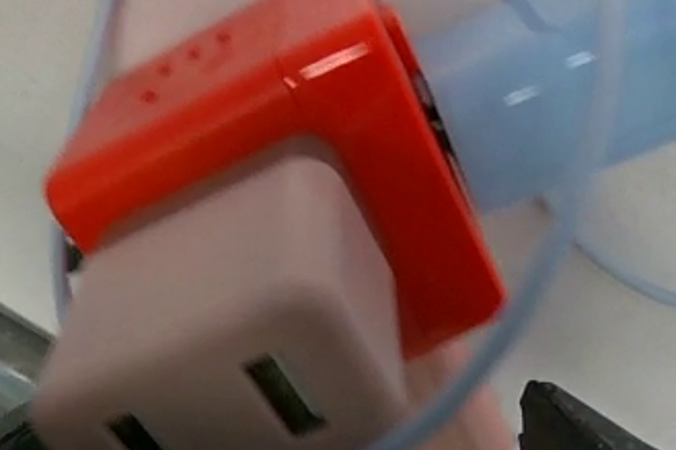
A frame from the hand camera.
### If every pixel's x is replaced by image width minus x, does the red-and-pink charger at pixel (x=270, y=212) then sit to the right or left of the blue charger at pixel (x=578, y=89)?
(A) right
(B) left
A

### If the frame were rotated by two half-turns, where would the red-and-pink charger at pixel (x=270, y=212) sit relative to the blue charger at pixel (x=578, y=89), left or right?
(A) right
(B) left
B

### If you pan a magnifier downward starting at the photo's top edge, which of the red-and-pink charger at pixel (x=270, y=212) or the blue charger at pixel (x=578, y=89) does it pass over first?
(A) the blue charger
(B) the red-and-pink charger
A

